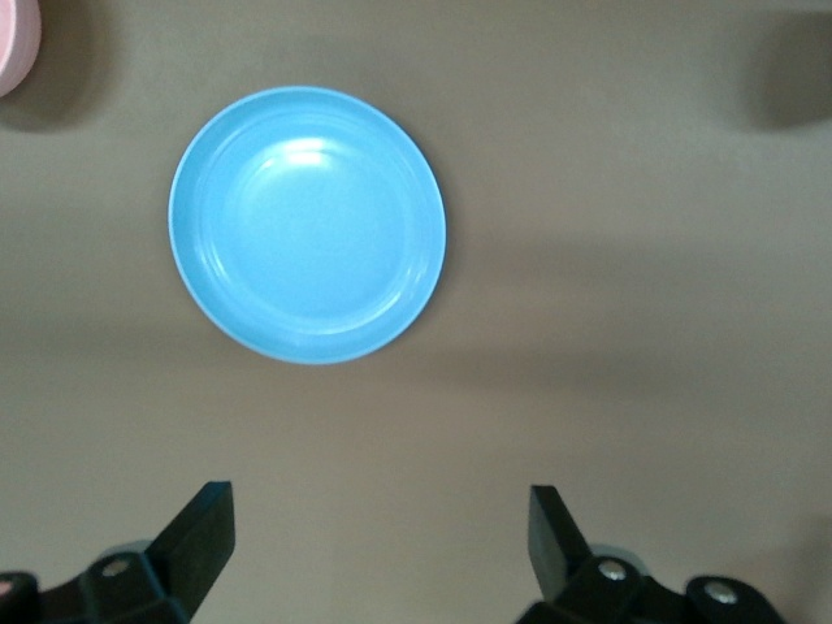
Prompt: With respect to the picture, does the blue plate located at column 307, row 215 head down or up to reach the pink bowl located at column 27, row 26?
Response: up

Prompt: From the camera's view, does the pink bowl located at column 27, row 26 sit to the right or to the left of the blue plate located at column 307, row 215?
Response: left

